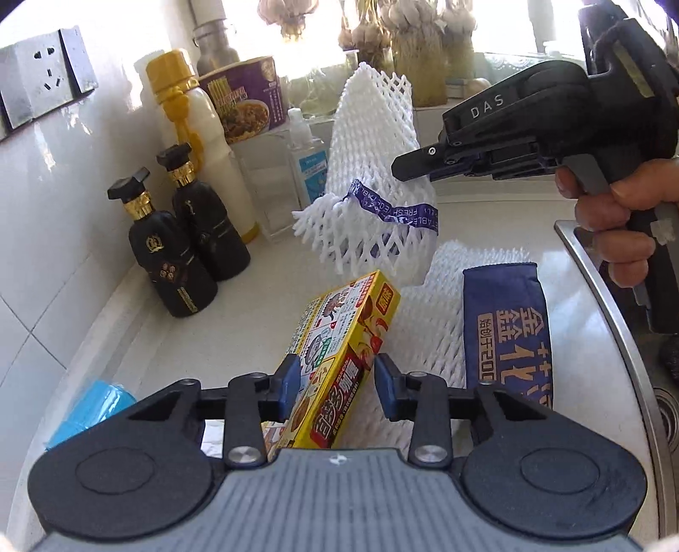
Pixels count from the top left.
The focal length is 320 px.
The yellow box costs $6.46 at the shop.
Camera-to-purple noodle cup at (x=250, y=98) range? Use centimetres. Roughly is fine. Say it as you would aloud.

thirty-one centimetres

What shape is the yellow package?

It is a flat rectangular box.

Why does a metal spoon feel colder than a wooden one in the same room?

Metal conducts heat away from your hand faster than wood does.

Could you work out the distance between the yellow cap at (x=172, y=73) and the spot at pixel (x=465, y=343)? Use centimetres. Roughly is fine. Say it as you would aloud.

thirty-four centimetres

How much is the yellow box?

$6.46

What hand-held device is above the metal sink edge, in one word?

Gripper

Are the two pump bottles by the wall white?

No, the two pump bottles are black with gold collars.

